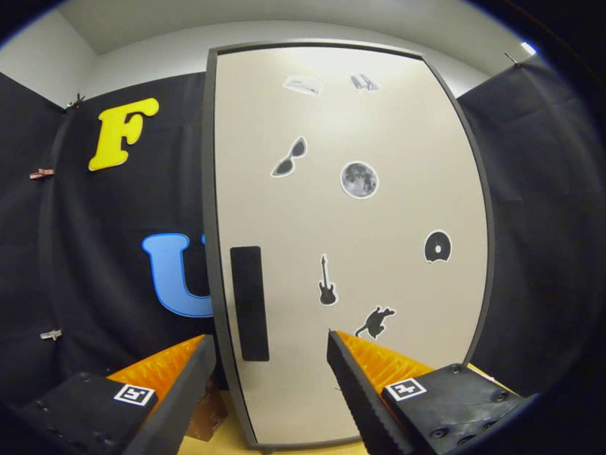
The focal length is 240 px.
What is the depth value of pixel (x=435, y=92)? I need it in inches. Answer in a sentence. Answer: Pixel (x=435, y=92) has a depth from the camera of 11.5 in.
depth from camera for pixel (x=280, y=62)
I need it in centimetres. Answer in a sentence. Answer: From where the picture was taken, pixel (x=280, y=62) is about 27.8 cm away.
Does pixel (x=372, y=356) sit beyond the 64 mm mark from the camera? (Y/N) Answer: Y
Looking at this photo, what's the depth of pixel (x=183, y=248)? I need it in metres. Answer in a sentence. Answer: The distance from the camera to pixel (x=183, y=248) is 0.678 m.
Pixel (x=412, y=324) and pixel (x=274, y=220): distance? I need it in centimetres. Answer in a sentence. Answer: Going straight from pixel (x=412, y=324) to pixel (x=274, y=220) covers 22.5 cm.
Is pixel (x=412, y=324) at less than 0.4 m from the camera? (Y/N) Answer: Y
